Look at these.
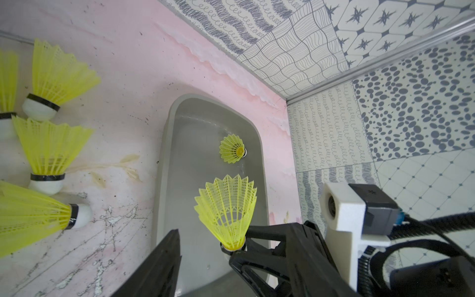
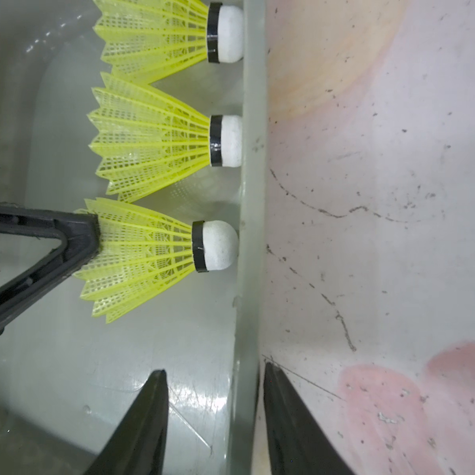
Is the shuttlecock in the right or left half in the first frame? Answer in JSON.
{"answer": "left"}
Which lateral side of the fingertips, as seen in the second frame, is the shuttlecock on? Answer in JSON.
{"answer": "left"}
